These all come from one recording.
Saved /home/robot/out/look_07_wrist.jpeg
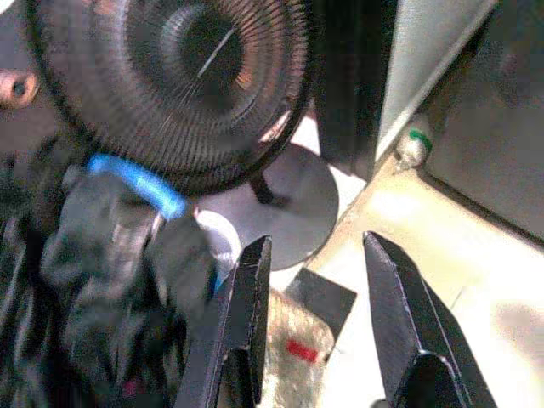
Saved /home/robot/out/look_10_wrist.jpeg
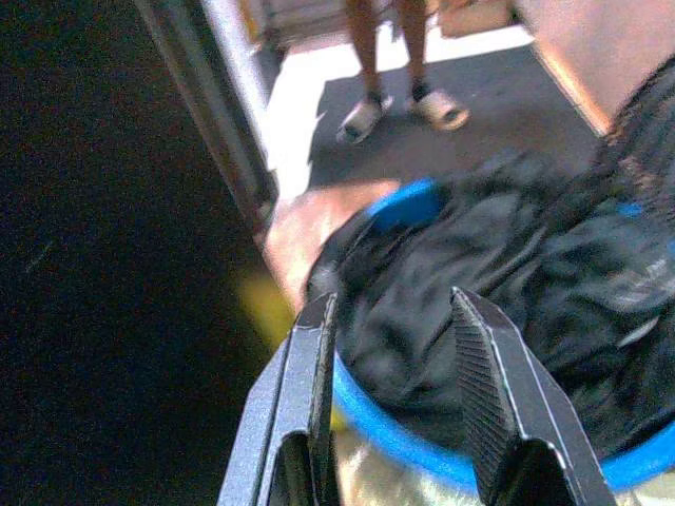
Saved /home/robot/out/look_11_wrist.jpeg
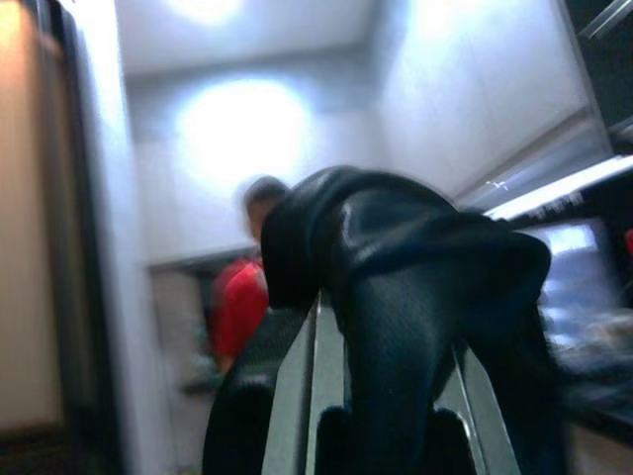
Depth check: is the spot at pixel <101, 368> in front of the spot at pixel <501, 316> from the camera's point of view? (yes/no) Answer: no
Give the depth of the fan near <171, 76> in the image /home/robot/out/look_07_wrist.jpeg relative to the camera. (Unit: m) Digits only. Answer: 0.385
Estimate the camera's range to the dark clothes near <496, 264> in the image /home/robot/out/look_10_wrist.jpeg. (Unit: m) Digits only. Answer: 0.333
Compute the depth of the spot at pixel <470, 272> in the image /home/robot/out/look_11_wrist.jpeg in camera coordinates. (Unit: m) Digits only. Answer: 0.089
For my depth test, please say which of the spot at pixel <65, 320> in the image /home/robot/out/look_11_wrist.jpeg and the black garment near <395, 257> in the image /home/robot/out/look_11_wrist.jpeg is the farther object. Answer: spot at pixel <65, 320> in the image /home/robot/out/look_11_wrist.jpeg
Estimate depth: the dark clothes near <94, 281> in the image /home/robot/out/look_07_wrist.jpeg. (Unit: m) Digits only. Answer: 0.251
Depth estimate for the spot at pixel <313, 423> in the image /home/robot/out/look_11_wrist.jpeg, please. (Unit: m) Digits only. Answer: 0.063
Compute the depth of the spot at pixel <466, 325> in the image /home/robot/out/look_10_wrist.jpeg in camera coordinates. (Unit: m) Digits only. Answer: 0.099
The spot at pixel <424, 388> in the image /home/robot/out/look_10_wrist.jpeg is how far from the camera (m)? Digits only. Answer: 0.291
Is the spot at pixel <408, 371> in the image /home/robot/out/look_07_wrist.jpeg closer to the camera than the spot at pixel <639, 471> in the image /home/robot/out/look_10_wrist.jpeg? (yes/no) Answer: yes
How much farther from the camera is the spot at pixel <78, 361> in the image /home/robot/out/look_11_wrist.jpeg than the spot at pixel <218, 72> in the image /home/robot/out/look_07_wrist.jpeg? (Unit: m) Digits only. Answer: 0.384
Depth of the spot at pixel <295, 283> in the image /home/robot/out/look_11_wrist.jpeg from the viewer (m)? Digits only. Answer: 0.109
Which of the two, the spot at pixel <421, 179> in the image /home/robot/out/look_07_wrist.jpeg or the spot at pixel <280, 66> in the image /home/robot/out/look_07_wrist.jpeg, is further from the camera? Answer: spot at pixel <421, 179> in the image /home/robot/out/look_07_wrist.jpeg
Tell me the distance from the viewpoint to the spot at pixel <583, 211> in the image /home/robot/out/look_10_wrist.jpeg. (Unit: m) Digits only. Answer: 0.362
